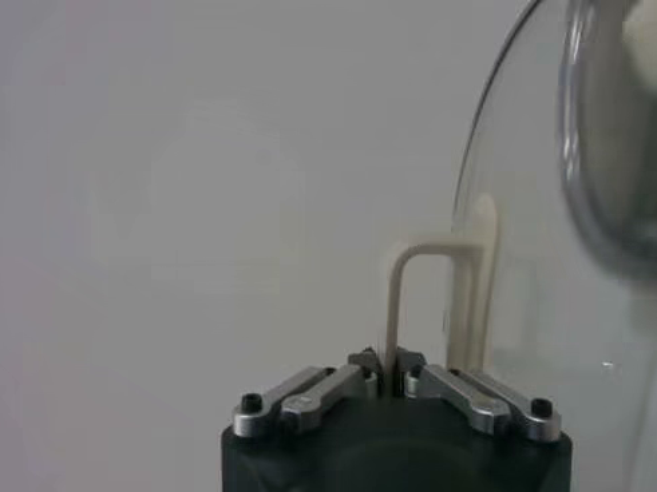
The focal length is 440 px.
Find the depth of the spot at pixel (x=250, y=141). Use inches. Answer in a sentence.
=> The depth is 21.4 inches.
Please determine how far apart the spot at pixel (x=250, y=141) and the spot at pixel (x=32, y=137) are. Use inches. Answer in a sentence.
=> I'd say 11.6 inches.
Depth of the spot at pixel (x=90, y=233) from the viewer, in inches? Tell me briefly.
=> Looks like 24.2 inches.
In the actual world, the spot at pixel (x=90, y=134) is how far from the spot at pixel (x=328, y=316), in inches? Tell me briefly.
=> ~15.0 inches
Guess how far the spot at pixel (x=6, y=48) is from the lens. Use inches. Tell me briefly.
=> About 23.1 inches from the camera.
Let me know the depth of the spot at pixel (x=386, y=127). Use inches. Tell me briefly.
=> 20.0 inches or so.
